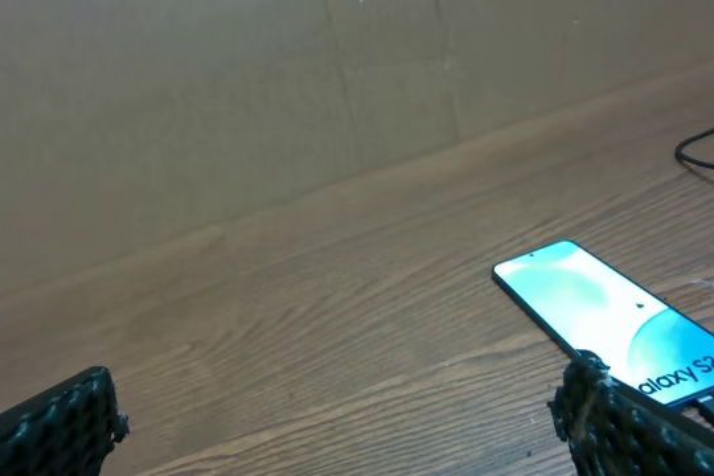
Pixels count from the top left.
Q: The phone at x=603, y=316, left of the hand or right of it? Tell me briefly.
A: It's right for the phone at x=603, y=316.
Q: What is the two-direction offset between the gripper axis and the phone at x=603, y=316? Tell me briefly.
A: Move 188 mm right and 102 mm down.
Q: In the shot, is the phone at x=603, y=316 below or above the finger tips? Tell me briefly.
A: In the shot, the phone at x=603, y=316 is above the finger tips.
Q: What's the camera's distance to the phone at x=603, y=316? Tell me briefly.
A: About 288 mm from the camera.
